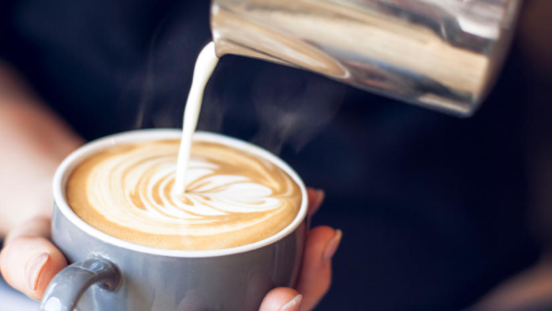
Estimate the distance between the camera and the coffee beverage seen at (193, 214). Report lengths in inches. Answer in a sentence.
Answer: In camera coordinates, the coffee beverage seen at (193, 214) has a depth of 12.5 inches.
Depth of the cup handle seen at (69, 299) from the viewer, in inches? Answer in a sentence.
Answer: The cup handle seen at (69, 299) is at a depth of 10.7 inches.
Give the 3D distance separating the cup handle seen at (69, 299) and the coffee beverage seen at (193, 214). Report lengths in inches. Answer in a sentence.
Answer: From the cup handle seen at (69, 299) to the coffee beverage seen at (193, 214) it is 2.5 inches.
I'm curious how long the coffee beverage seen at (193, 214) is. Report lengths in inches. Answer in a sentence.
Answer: The span of the coffee beverage seen at (193, 214) along its longest direction is 3.5 inches.
